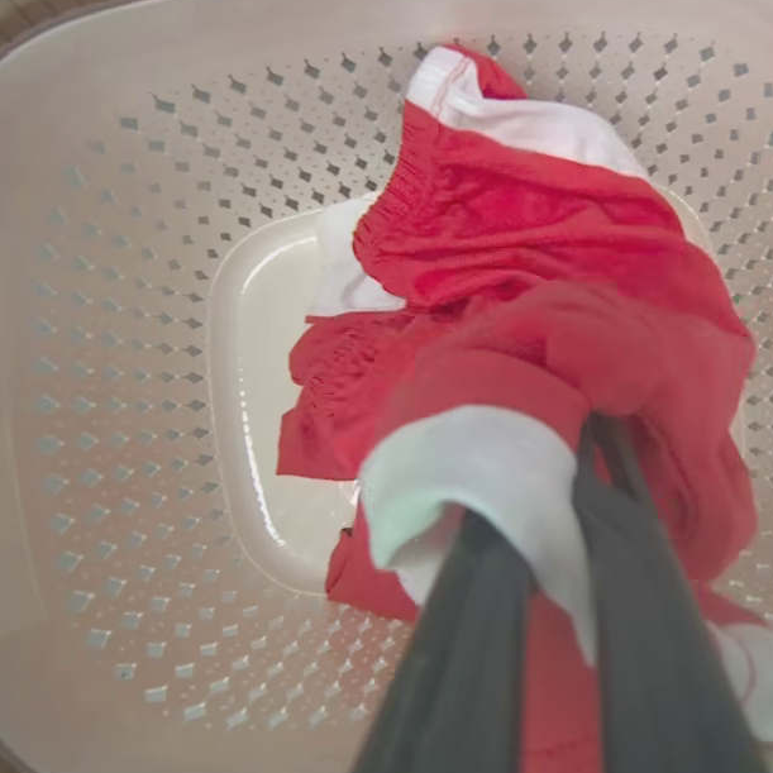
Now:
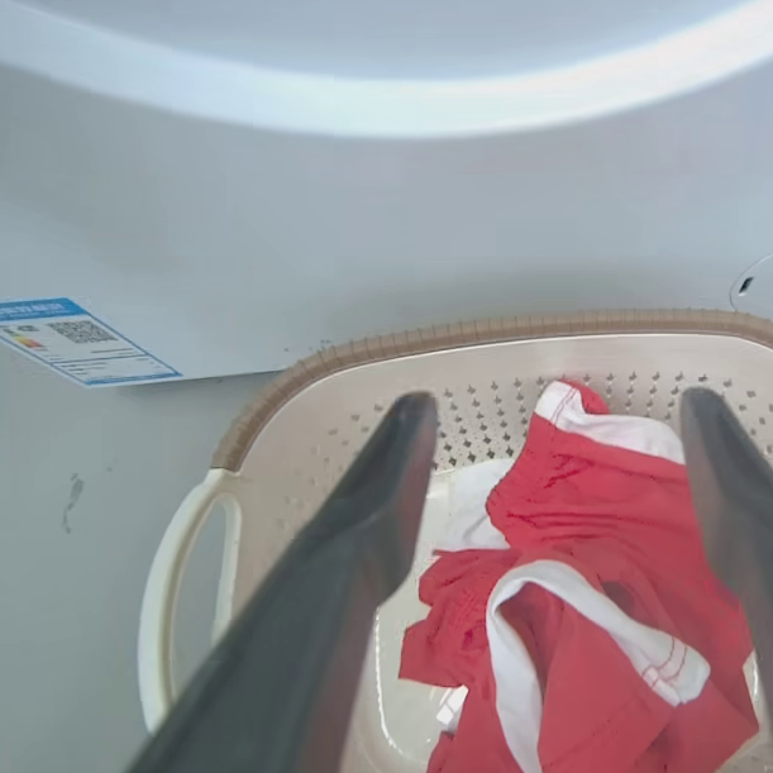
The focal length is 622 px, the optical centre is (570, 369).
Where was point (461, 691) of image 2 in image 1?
[354, 484]
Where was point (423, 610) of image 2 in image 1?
[296, 392]
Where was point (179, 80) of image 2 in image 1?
out of view
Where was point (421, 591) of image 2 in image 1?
[292, 369]
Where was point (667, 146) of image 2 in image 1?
out of view
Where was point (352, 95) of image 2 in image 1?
out of view
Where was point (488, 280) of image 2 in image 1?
out of view
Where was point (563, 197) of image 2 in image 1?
out of view
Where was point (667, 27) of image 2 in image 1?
out of view
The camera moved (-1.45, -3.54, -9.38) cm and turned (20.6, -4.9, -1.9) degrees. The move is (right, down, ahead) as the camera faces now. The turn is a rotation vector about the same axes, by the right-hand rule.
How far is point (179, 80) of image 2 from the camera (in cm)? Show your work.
In image 1: out of view, so can't triangulate
Depth ≈ 22.0 cm
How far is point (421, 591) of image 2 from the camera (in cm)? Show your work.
In image 1: (292, 369)
Lens distortion: small
With the camera's turn undone = (292, 369) rotated by (-20.6, 4.9, 1.9) degrees = (335, 590)
Disparity in x = 335 - 421 = -86 px
Pixels from centre = 335 - 570 = -235 px
Depth = (focal length * move right - pixels from centre * move ahead) / disparity = (622 * (-1.45) - (-235) * (-9.38)) / (-86) = (-901.9 - 2204.3) / (-86) = -3106.2 / (-86) = 36.1 cm
